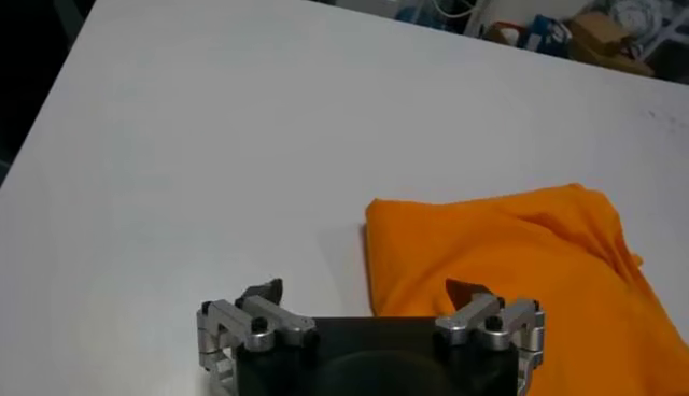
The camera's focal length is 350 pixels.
Q: how far is it the shirt at 517,269 to point 304,103
(Unit: inches)
A: 9.7 inches
Q: Work out how far point 648,250 is from point 159,94. (Unit: inches)
A: 20.0 inches
Q: Does the camera see point 301,294 at a greater distance than point 360,207?
A: no
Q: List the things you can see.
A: Orange cloth, white table, open gripper, background clutter.
Q: I want the one farther from the camera, the shirt at 517,269 or point 36,369.
A: the shirt at 517,269
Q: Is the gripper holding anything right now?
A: No, its jaws are open with nothing held between them.
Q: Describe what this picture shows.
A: An open two-fingered gripper is seen over a white table with a piece of orange fabric lying on the right side, and some clutter is visible beyond the table's far edge.
